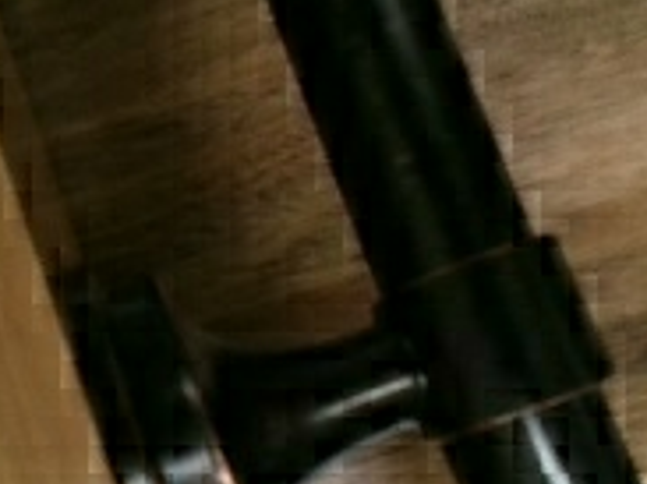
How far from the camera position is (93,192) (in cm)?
20.4

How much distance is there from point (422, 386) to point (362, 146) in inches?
1.23

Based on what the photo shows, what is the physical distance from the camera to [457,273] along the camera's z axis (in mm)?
135

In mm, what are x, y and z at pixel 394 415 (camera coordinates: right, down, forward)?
(9, 21, 135)

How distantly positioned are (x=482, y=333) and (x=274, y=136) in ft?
0.28

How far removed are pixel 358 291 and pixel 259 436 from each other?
0.08m

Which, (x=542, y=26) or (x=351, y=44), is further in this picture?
(x=542, y=26)

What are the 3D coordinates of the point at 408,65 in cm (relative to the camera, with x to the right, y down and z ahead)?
(1.1, -2.2, 13.8)

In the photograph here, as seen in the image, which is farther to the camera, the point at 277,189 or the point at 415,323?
the point at 277,189

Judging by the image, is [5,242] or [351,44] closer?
[5,242]

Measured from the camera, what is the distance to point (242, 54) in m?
0.21

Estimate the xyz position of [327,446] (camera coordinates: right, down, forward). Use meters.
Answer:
(0.000, 0.025, 0.131)

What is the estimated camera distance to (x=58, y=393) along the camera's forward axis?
0.11m

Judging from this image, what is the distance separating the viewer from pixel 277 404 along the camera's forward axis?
0.13 m

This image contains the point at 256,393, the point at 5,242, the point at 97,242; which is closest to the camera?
the point at 5,242

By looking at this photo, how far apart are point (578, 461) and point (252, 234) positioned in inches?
3.45

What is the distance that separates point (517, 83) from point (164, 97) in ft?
0.23

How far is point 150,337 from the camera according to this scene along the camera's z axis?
0.12 metres

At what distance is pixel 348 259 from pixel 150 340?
91 millimetres

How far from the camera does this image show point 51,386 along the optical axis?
0.11 meters

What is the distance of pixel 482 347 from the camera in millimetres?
134

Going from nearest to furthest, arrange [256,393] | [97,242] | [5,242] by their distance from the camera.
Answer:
[5,242] → [256,393] → [97,242]

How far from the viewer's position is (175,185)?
0.20 m
